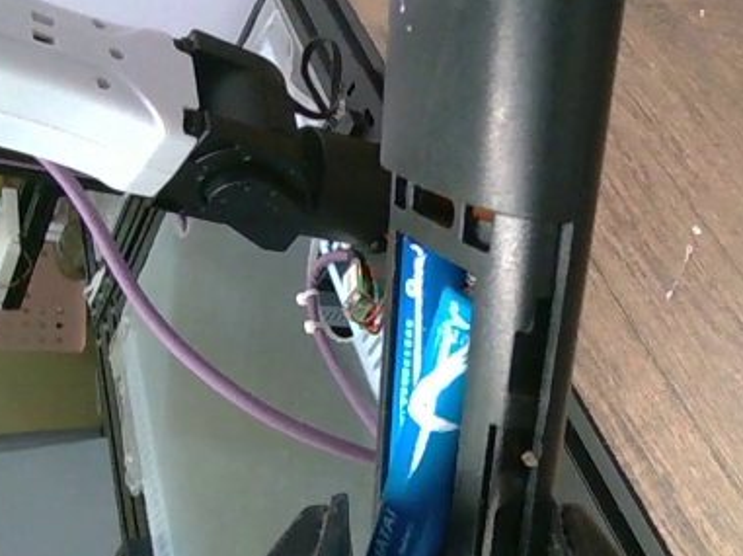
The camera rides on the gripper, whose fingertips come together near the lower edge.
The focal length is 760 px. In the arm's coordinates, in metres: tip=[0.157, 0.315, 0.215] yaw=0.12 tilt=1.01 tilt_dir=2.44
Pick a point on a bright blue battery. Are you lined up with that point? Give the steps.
Bright blue battery: at (418, 451)
Going straight down, the gripper lands at: (478, 549)
Gap right in the picture ≈ 0.001 m
Gap up in the picture ≈ 0.012 m
Picture right, in the arm's axes = (cos(yaw), sin(yaw)) = (cos(0.12), sin(0.12)) = (0.993, 0.120)
Picture up, in the arm's axes = (-sin(yaw), cos(yaw)) = (-0.120, 0.993)
Move = gap right × picture right + gap up × picture up = 0.001 × (0.993, 0.120) + 0.012 × (-0.120, 0.993) = (0.000, 0.012) m
New position = tip + move = (0.157, 0.315) + (0.000, 0.012) = (0.157, 0.327) m
Length of the move = √(0.000² + 0.012²) = 0.012 m
Lined up (within 0.02 m)? 0.012 < 0.02, so yes
